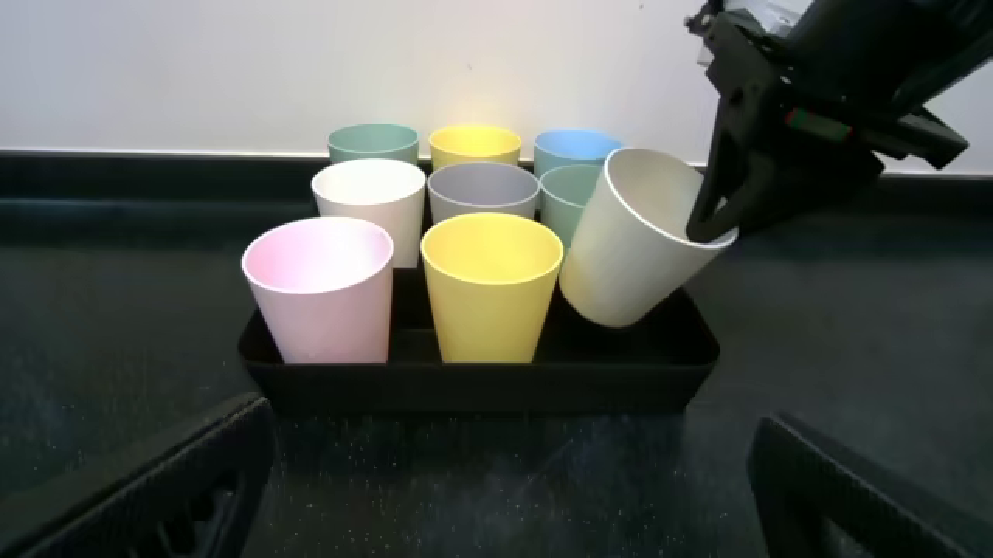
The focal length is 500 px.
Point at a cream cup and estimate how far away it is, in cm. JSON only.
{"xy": [635, 247], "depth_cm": 23.7}
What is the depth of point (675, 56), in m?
0.440
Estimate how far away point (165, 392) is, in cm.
29.7
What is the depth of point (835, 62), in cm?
18.0
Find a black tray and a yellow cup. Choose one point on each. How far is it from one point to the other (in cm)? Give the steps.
Black tray: at (464, 382), depth: about 27.3 cm
Yellow cup: at (492, 287), depth: about 24.5 cm
Difference across the image: about 5.4 cm
Depth difference = 27.3 - 24.5 = 2.8 cm
Distance = sqrt(difference across the image^2 + depth difference^2) = sqrt(5.4^2 + 2.8^2) = 6.1 cm
